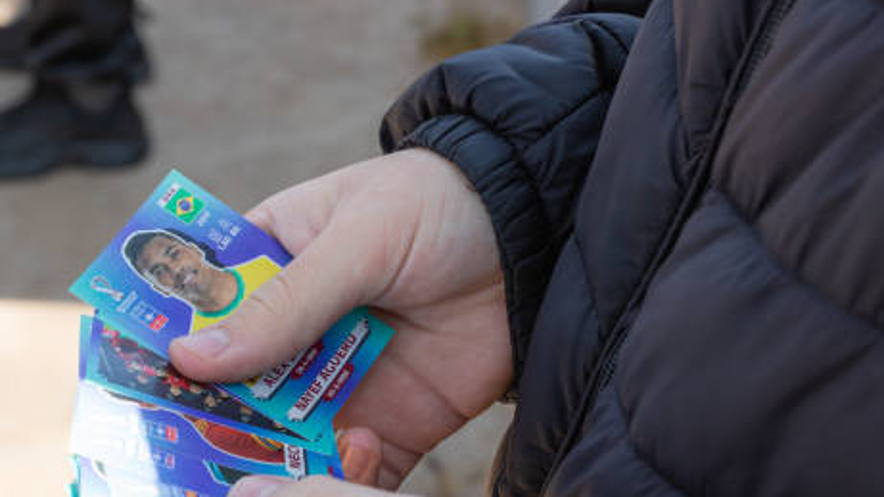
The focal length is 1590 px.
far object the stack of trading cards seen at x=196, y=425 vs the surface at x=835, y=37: stack of trading cards seen at x=196, y=425
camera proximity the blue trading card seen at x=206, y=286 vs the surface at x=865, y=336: surface at x=865, y=336
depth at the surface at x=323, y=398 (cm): 39.6
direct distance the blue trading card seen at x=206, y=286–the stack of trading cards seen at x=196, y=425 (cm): 4.2
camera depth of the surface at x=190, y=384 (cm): 38.3
